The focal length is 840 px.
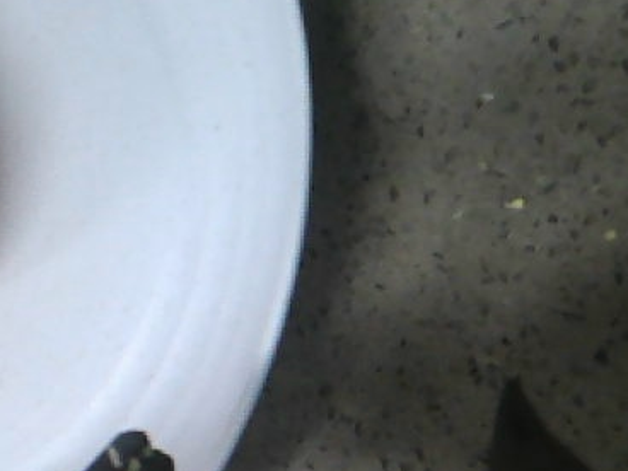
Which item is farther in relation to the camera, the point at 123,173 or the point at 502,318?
the point at 123,173

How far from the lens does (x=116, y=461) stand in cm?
10.0

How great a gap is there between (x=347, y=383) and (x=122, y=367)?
1.99 inches

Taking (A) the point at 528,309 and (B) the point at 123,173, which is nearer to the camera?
(A) the point at 528,309

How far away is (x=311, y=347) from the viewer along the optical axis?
17.8cm

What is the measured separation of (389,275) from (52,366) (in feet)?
0.267

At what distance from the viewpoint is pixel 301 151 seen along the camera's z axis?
0.494ft

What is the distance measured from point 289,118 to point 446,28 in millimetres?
46

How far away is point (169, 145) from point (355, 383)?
0.217 feet

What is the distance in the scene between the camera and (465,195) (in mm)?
172

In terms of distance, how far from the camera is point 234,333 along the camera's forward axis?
0.164 metres

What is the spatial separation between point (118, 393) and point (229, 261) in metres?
0.041

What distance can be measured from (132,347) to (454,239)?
0.074 metres

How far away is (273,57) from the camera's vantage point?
0.161 metres

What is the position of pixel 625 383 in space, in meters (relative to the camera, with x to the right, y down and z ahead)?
(0.059, 0.028, 0.159)

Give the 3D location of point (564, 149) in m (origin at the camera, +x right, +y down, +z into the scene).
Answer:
(0.050, -0.017, 0.168)

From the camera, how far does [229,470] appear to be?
18.0cm

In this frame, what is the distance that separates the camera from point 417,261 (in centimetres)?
17.4

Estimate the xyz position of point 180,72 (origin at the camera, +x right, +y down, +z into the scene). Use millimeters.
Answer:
(-30, -36, 186)

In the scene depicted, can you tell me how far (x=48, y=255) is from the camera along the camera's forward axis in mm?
198
